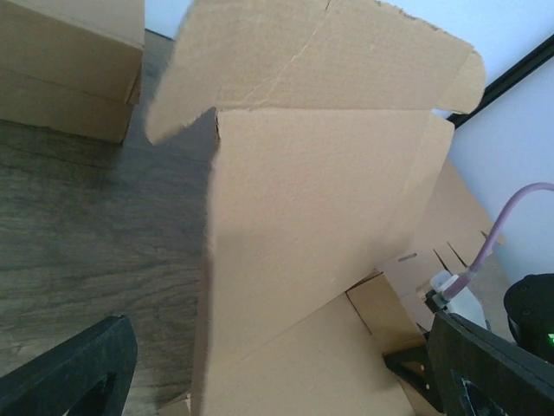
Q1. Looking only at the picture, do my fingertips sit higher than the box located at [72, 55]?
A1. No.

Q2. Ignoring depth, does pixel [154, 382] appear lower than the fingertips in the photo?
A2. Yes.

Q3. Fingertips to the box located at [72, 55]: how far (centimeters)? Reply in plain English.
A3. 28.4 centimetres from the fingertips.

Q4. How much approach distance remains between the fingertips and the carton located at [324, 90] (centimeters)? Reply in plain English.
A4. Something like 12.7 centimetres.

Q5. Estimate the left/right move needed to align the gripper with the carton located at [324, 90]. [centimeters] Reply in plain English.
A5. About 2.3 centimetres right, I think.

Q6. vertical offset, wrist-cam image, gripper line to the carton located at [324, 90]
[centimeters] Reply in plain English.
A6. Just 5.3 centimetres up.

